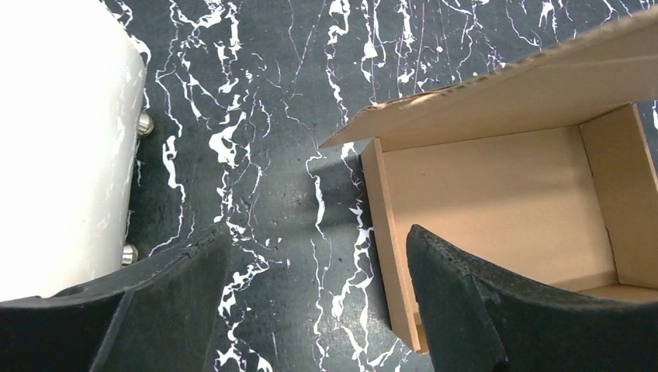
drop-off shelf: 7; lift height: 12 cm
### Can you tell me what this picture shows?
An open, empty cardboard box sits on a dark marble-patterned surface beside a smooth white object, with two dark gripper fingers at the bottom of the view.

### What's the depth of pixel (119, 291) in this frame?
73 millimeters

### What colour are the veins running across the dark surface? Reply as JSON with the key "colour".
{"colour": "white"}

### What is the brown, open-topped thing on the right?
A cardboard box

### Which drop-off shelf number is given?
Shelf 7

